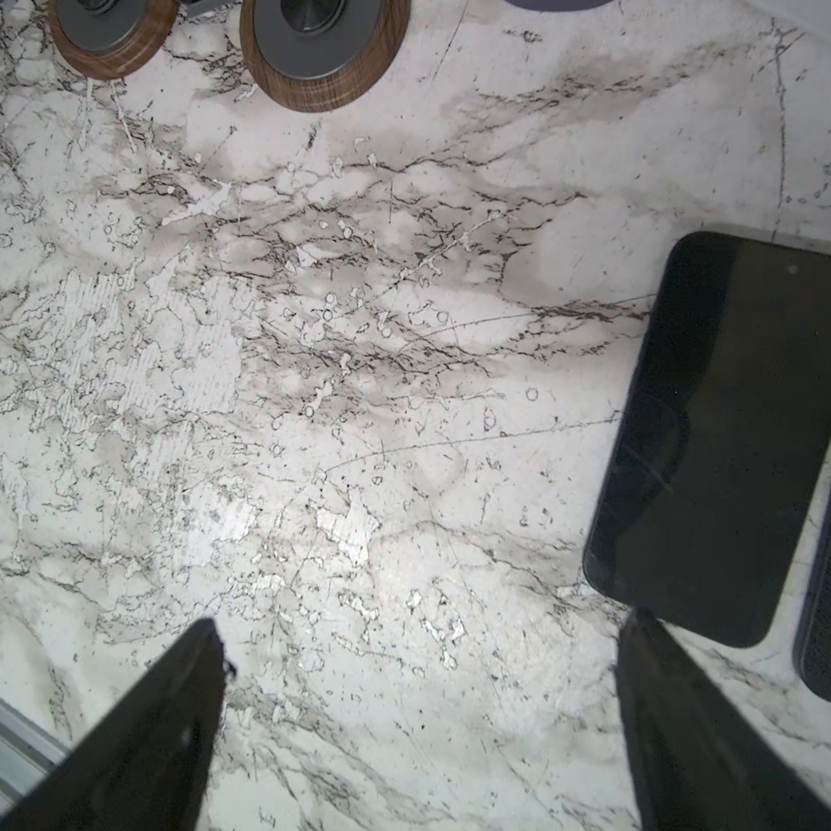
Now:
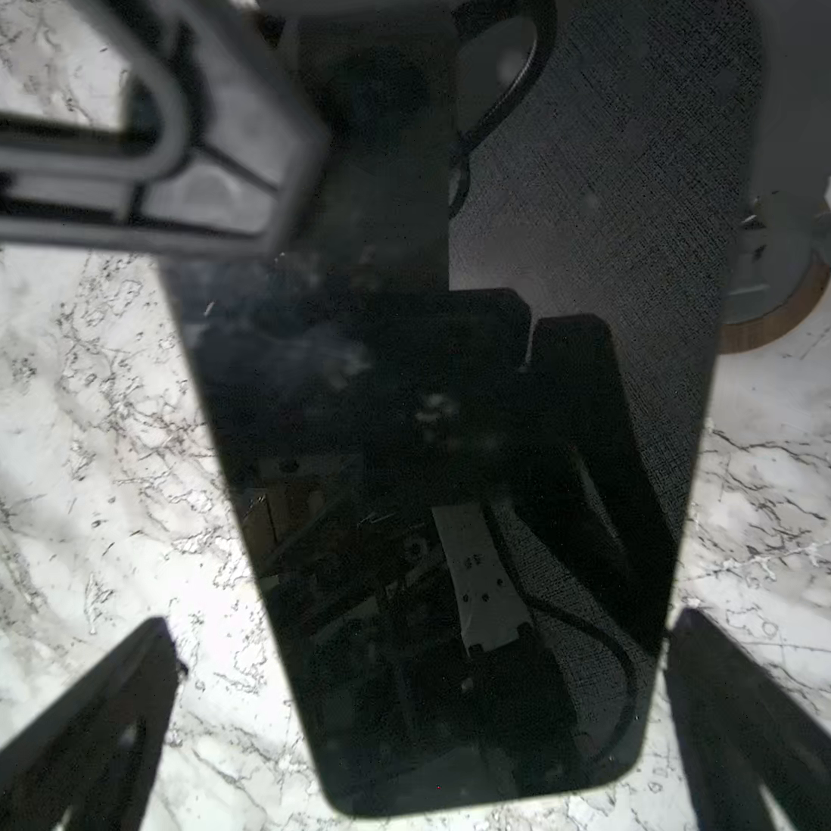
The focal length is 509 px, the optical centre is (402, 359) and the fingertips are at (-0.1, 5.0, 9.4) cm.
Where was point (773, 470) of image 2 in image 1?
[426, 181]
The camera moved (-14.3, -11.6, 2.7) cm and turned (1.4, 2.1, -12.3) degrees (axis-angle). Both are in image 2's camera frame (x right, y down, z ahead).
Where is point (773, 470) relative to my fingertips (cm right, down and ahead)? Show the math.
Same point in image 1: (426, 181)
Lens distortion: small
Without the rotation = (426, 181) rotated by (-1.4, -2.1, 12.3) degrees = (443, 202)
Shift in x = 443 - 773 = -330 px
Pixels from centre = 443 - 402 = 41 px
Depth = (focal length · move right - pixels from centre · move ahead) / shift = (509 · (-14.3) - 41 · 2.7) / (-330) = (-7278.7 - 110.7) / (-330) = -7389.4 / (-330) = 22.4 cm
Right of the camera ≈ 16.4 cm
Down from the camera ≈ 4.6 cm
Offset = (right, down, depth) - fingertips = (16.4, 4.6, 22.4) - (-0.1, 5.0, 9.4) = (16.5, -0.4, 13.0) cm
Between the fingers? no
